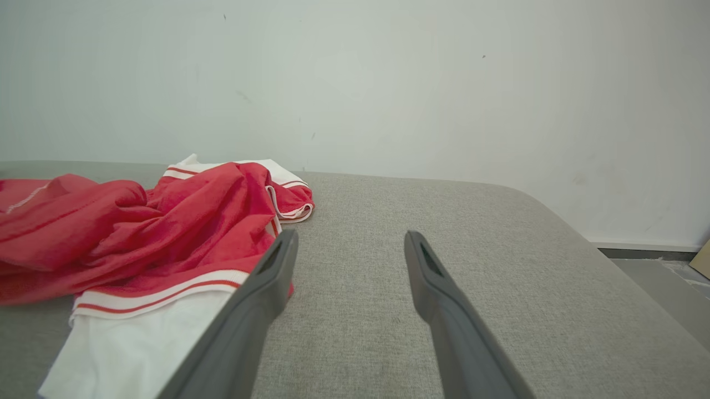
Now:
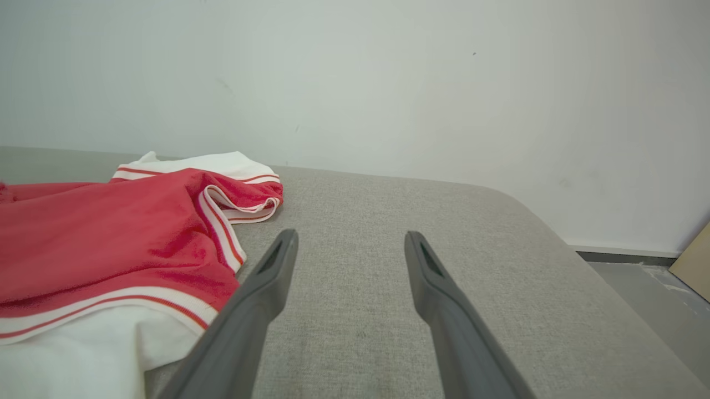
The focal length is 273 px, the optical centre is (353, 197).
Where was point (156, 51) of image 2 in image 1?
[180, 67]
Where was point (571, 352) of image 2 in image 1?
[593, 335]
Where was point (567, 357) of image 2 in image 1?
[590, 339]
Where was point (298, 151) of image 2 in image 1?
[315, 156]
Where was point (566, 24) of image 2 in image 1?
[573, 23]
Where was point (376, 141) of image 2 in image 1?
[391, 144]
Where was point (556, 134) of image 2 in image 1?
[568, 131]
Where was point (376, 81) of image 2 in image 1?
[389, 86]
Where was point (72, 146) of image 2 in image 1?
[101, 159]
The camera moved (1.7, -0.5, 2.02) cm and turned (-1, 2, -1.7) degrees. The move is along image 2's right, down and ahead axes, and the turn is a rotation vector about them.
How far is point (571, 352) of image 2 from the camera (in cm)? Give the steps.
Same point in image 1: (593, 335)
Lens distortion: too large to triangulate
Estimated depth ≈ 20.5 cm
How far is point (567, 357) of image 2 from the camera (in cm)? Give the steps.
Same point in image 1: (590, 339)
Lens distortion: too large to triangulate
Estimated depth ≈ 20.1 cm
